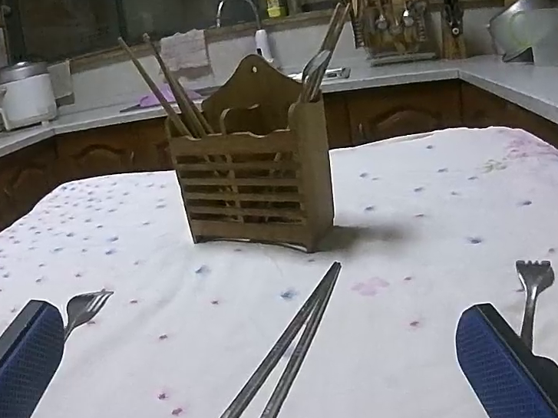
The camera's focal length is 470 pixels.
Query: width check, the wooden slatted utensil holder at (257,179) vs 36 centimetres: is it wider
(yes/no)
Result: no
Query: Farther one, the fork at (535,273) or the wooden slatted utensil holder at (257,179)?
Result: The wooden slatted utensil holder.
Query: How far is the wooden slatted utensil holder at (257,179) located from the fork at (535,273) (centimetres)?
Result: Around 26.0 centimetres.
